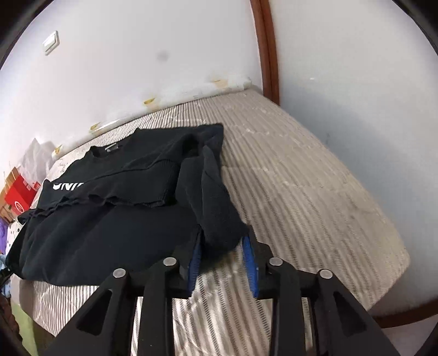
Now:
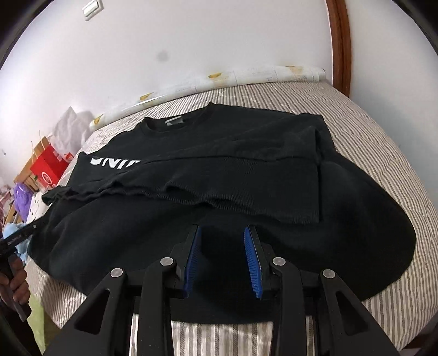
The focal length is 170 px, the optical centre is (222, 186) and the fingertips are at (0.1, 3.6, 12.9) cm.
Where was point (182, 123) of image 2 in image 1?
[117, 149]
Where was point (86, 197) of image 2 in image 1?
[48, 211]
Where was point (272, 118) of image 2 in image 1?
[178, 135]
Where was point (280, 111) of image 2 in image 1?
[190, 127]
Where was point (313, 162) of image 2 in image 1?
[176, 164]
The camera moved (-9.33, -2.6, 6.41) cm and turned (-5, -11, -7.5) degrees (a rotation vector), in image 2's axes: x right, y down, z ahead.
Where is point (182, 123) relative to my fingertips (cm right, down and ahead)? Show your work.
Match in image 1: (117, 149)
Lens distortion: too large to triangulate
Estimated depth ≈ 31.7 cm
Right of the camera ≈ -8.1 cm
Down from the camera ≈ -12.6 cm
From the fingertips = (right, down, depth) − fingertips = (-8.1, -12.6, 31.7) − (0.1, 3.6, 12.9) = (-8.2, -16.2, 18.8) cm
Would the fingertips close on that exact spot? no
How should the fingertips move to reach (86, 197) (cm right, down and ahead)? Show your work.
Match in image 1: (48, 211)
Lens distortion: large, but it mostly cancels out here
Corrected for the turn = (48, 211) rotated by (5, 11, 7.5) degrees = (104, 176)
Parallax in y = 176 − 197 = -21 px
Pixels from centre = 176 − 186 = -10 px
Depth = (focal length × move down − pixels from centre × move ahead) ÷ parallax = (170 × (-2.6) − (-10) × 6.41) ÷ (-21) = (-442 − (-64.1)) ÷ (-21) = -377.9 ÷ (-21) = 18.0 cm
Right of the camera ≈ -19.1 cm
Down from the camera ≈ 1.5 cm
From the fingertips = (right, down, depth) − fingertips = (-19.1, 1.5, 18.0) − (0.1, 3.6, 12.9) = (-19.2, -2.1, 5.1) cm
Would the fingertips close on that exact spot? no
